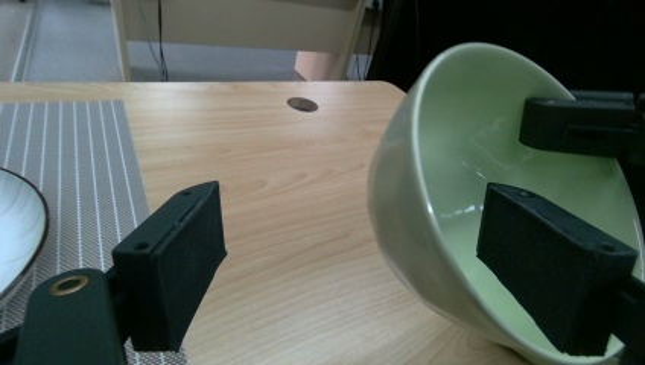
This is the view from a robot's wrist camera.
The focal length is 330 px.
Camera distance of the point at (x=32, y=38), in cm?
188.8
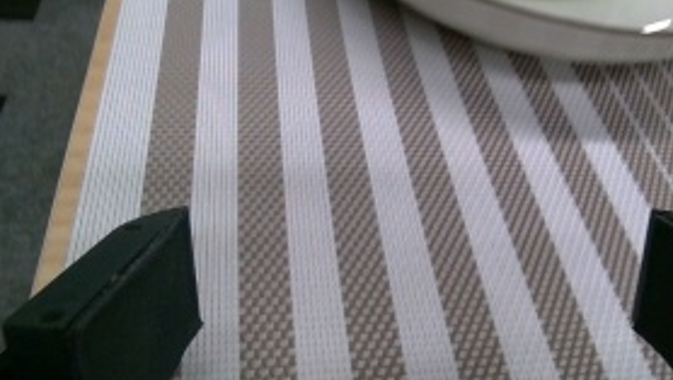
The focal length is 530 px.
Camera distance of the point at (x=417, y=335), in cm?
11.4
